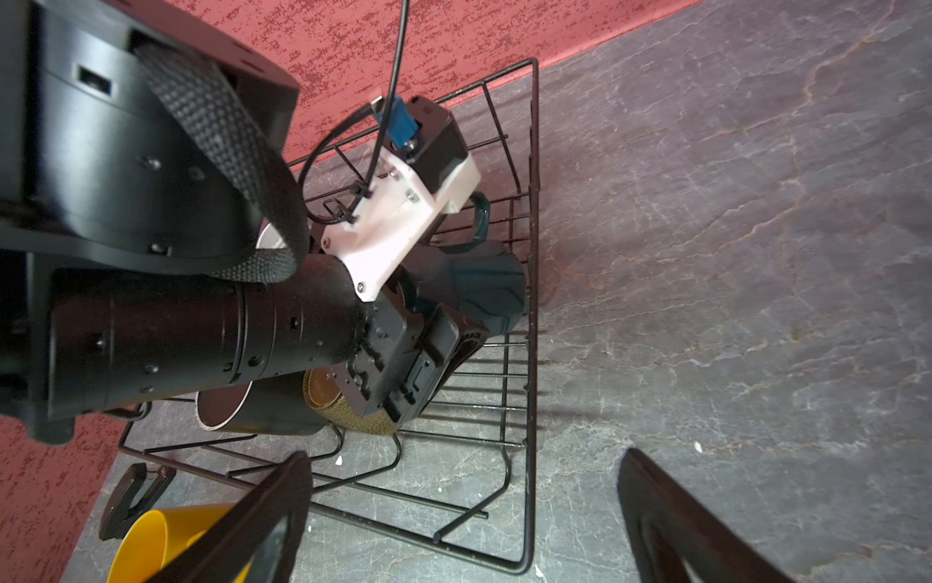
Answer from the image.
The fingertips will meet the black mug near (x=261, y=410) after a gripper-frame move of 6.8 inches left, 5.0 inches down and 5.6 inches forward.
